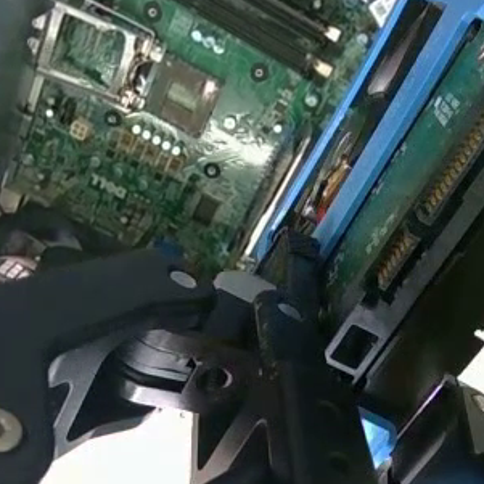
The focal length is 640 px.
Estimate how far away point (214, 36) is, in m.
0.405
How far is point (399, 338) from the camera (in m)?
0.131
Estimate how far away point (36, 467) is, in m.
0.066
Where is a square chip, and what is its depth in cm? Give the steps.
Pixel: (182, 95)
Endpoints: (152, 81), (211, 110)
Size in the image = sqrt((211 - 152)^2 + (110 - 81)^2) = 66 px
Actual size: about 4.2 cm
Distance = focal length * actual size / size in the image = 640 * 4.2 / 66 = 40.7 cm
